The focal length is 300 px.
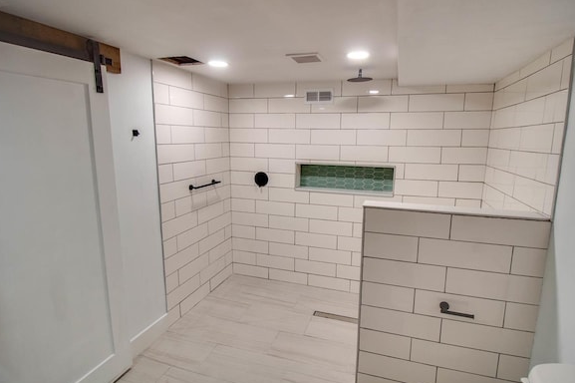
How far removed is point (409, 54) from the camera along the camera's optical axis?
152 centimetres

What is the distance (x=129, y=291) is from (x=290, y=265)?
155cm

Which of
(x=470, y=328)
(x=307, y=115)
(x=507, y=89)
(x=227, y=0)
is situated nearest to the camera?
(x=227, y=0)

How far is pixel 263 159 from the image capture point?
3027mm

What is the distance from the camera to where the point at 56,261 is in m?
1.51

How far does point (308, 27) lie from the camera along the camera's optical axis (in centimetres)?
138

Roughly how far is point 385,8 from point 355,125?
1562mm

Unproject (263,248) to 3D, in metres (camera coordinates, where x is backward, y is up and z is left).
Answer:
(-3.19, -0.61, 0.25)

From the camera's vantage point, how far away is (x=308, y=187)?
3.02 metres

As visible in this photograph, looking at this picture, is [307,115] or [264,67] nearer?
[264,67]

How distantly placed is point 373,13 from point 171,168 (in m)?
1.74

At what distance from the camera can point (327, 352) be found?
2.15 meters

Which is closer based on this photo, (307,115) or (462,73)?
(462,73)

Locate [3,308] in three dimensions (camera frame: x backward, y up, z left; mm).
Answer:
(-1322, -505, 1222)

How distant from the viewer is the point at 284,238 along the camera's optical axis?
309cm

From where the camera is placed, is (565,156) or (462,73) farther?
(462,73)

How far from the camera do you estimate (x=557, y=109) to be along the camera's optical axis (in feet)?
4.24

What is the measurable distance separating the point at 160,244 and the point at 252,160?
1.23 metres

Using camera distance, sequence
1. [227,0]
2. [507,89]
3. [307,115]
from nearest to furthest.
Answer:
[227,0] → [507,89] → [307,115]

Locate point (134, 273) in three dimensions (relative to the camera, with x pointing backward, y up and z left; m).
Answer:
(-2.04, -0.55, 1.03)

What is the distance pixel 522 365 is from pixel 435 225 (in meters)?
0.79

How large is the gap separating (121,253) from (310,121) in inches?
74.2

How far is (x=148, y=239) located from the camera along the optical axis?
2152 millimetres
